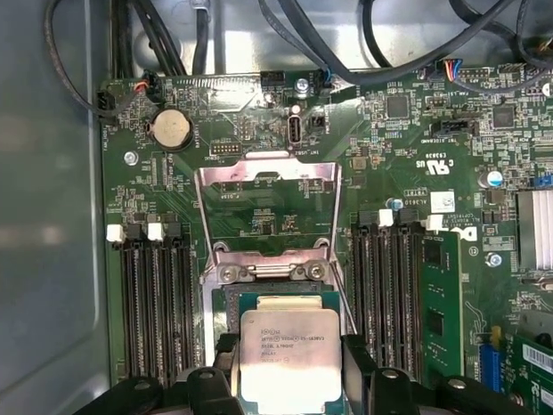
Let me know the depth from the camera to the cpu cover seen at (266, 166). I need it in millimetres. 191 millimetres
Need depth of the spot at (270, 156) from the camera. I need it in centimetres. 19.2 centimetres
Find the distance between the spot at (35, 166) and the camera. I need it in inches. 5.5 inches
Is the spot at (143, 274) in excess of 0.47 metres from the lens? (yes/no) No
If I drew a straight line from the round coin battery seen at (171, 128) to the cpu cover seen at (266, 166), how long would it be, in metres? 0.054 metres
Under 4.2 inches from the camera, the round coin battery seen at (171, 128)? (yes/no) No
